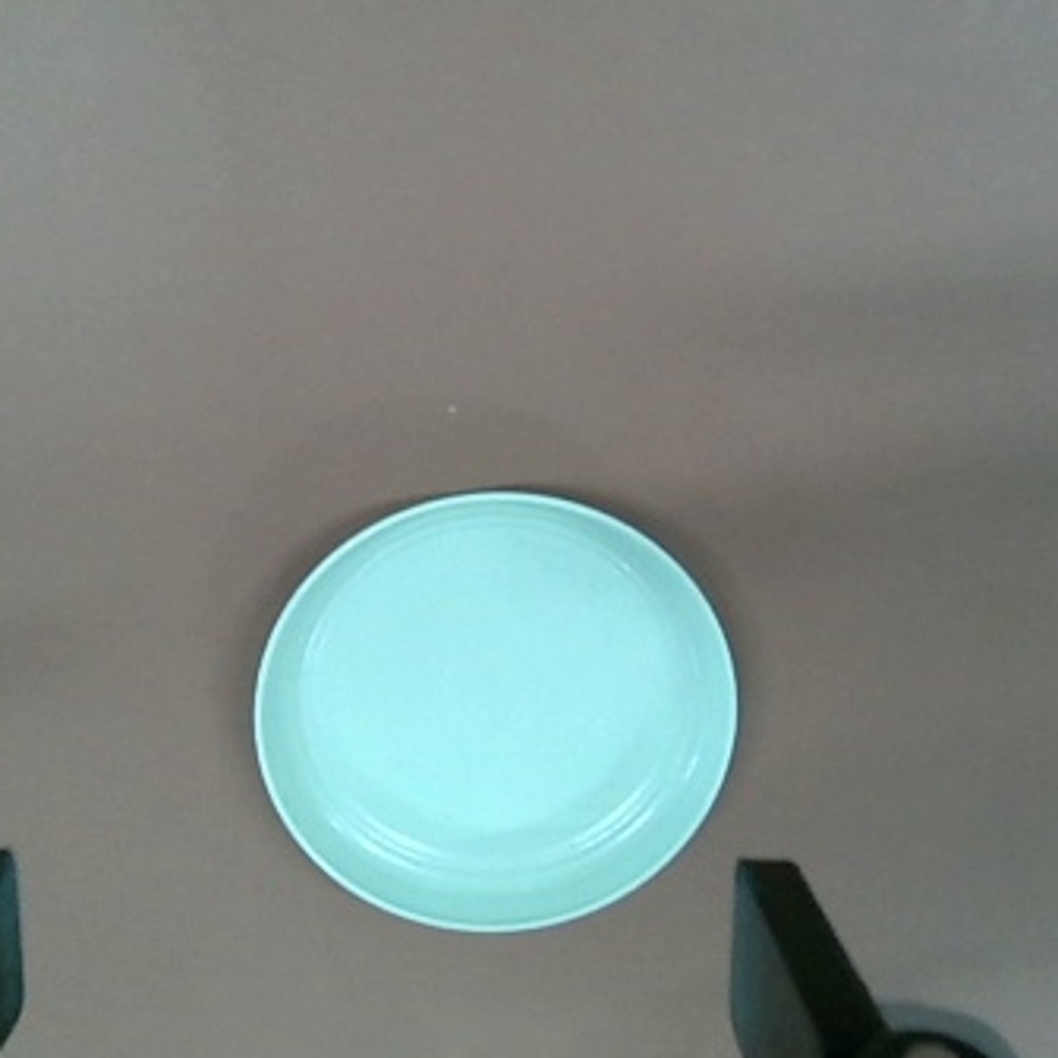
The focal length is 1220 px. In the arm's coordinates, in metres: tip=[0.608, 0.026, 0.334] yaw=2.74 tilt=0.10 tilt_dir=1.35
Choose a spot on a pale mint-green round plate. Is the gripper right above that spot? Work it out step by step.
Pale mint-green round plate: at (499, 703)
Spot straight below the gripper: (416, 412)
Offset right in the picture ≈ 0.032 m
Offset up in the picture ≈ -0.127 m
Picture right, in the arm's axes = (cos(yaw), sin(yaw)) = (cos(2.74), sin(2.74)) = (-0.920, 0.391)
Picture up, in the arm's axes = (-sin(yaw), cos(yaw)) = (-0.391, -0.920)
Move = offset right · picture right + offset up · picture up = 0.032 · (-0.920, 0.391) + (-0.127) · (-0.391, -0.920) = (0.020, 0.129) m
New position = tip + move = (0.608, 0.026) + (0.020, 0.129) = (0.628, 0.155) m
Distance to move = √(0.020² + 0.129²) = 0.131 m
Lined up (within 0.02 m)? 0.131 ≥ 0.02, so no
